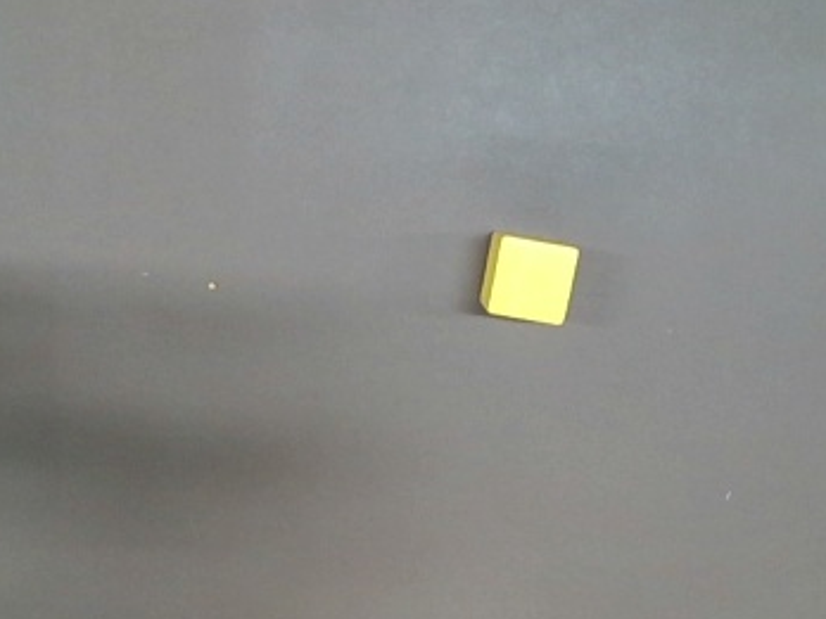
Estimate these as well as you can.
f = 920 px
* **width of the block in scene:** 5.7 cm.
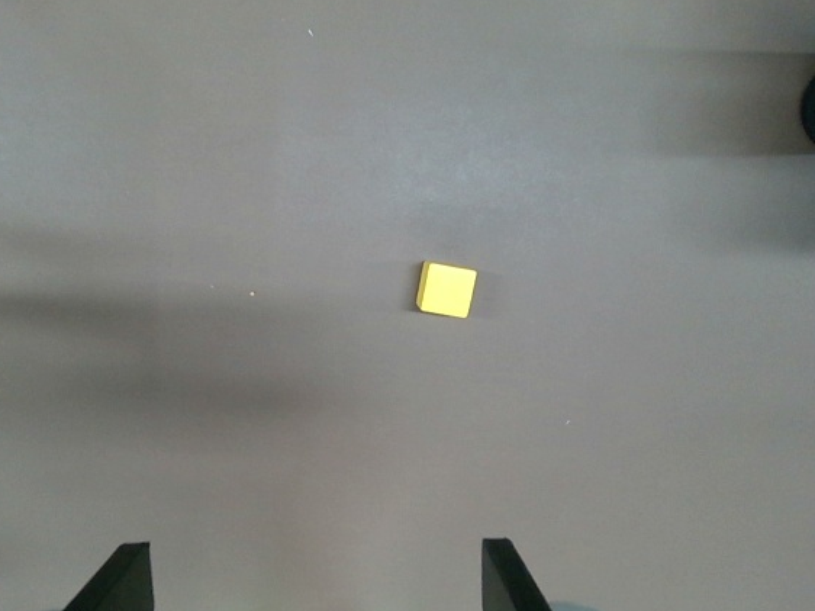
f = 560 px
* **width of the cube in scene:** 5.7 cm.
